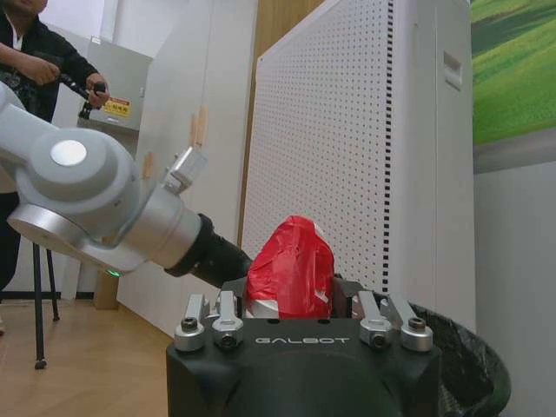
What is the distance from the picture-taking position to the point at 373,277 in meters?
0.607

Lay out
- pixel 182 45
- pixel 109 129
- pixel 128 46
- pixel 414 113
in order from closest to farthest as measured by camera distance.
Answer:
1. pixel 414 113
2. pixel 182 45
3. pixel 109 129
4. pixel 128 46

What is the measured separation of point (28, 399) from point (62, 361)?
328 millimetres

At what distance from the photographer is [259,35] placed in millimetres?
1171

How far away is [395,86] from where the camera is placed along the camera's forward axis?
64.0 centimetres

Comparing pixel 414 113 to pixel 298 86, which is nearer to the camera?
pixel 414 113

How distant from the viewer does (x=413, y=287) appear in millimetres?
593

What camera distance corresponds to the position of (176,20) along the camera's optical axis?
3.304m

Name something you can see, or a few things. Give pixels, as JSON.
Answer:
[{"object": "person", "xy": [35, 61]}]

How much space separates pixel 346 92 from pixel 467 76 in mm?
307

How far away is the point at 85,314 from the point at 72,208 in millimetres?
2157

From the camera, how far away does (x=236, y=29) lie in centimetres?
127.8

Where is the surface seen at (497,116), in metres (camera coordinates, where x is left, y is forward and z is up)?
(-0.627, 0.942, 0.264)

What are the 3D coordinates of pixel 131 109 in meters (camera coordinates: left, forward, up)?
(1.180, 2.822, 0.852)

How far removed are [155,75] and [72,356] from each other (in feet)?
5.987

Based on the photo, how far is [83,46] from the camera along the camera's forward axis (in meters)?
2.793

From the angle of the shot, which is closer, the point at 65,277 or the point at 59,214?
the point at 59,214

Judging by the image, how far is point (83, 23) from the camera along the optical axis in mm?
2846
